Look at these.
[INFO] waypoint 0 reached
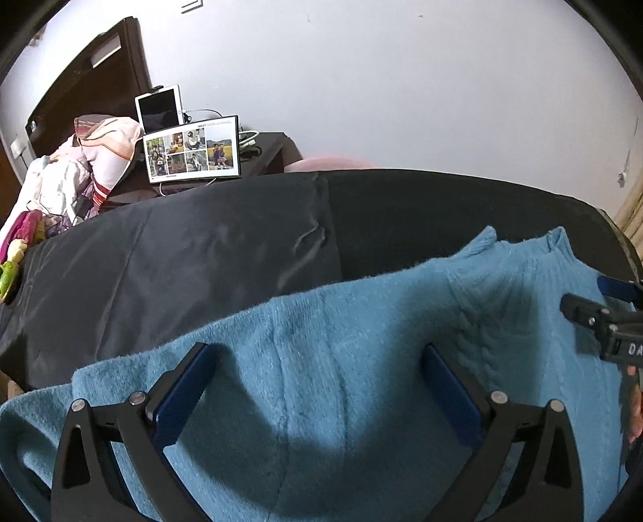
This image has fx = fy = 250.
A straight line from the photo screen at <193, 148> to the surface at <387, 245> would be 52.6 centimeters long.
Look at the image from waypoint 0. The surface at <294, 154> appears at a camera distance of 70.4 centimeters.
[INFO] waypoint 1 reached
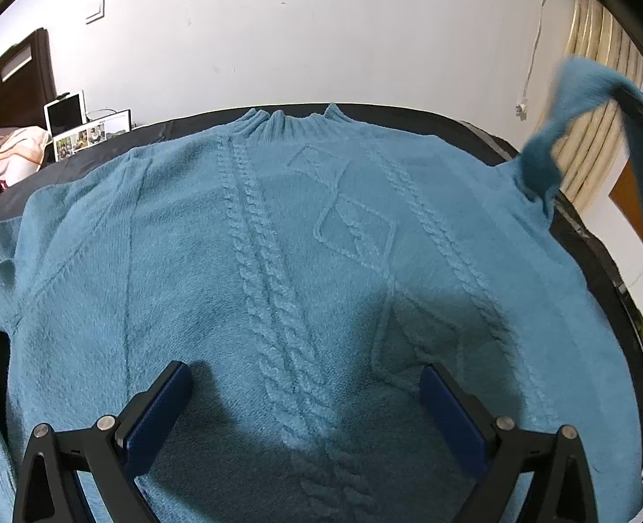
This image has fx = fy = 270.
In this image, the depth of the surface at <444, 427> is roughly 7.7 centimeters.
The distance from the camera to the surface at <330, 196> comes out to 18.9 centimeters.
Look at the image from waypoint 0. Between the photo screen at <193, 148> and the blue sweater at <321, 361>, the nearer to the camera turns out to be the blue sweater.
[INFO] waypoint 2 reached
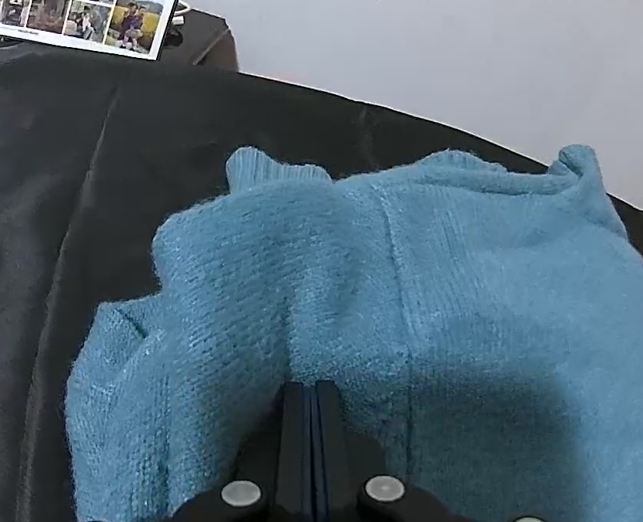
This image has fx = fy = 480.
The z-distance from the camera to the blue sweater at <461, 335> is 12.3 centimeters.
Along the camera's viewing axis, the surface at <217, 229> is 10.8 centimeters out.
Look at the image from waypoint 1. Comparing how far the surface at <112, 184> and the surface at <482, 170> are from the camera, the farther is the surface at <482, 170>.
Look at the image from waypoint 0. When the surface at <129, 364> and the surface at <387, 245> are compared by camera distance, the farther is the surface at <387, 245>.
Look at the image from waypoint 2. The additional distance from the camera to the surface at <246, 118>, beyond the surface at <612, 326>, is 9.1 centimeters.
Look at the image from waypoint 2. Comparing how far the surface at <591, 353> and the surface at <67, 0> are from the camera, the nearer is the surface at <591, 353>.
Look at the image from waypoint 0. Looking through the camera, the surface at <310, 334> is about 10.5 centimeters away.
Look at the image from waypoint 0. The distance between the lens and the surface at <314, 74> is 49.8 centimeters.
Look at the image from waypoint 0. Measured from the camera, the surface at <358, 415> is 8.4 centimeters away.
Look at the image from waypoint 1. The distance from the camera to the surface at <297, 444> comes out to 8.7 centimeters.
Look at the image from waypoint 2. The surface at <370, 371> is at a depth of 11.5 centimeters.
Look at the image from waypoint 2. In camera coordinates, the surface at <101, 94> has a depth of 21.3 centimeters.
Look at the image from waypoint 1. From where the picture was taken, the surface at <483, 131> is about 45.6 centimeters away.
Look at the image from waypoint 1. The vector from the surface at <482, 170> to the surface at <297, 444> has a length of 31.8 centimeters.
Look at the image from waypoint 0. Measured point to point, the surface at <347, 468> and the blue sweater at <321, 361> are 4.7 centimeters apart.
